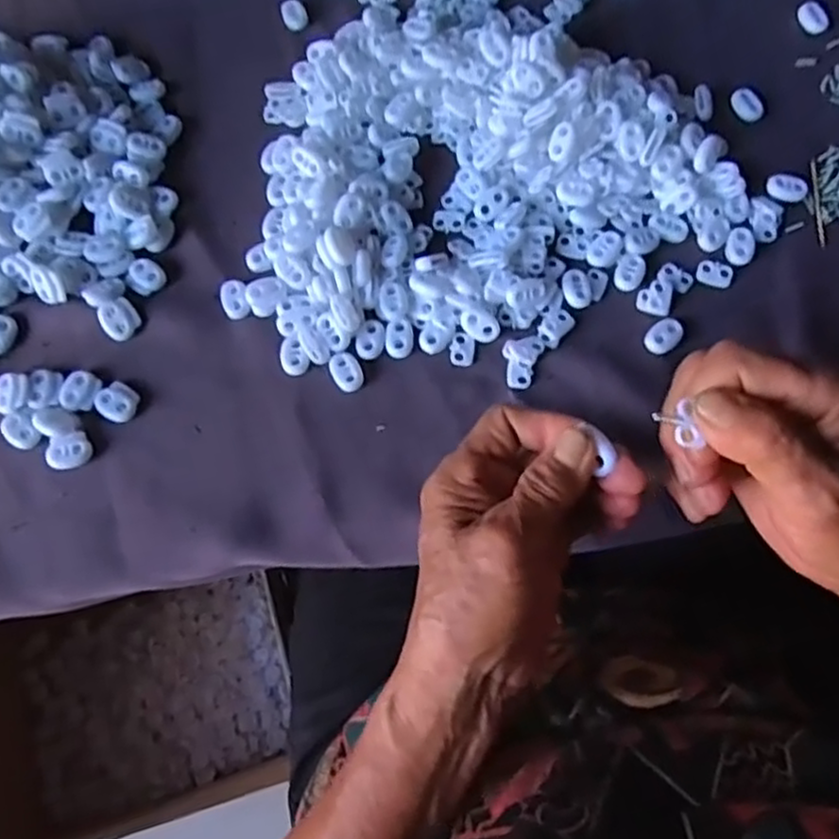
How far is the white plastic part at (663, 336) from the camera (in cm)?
37.9
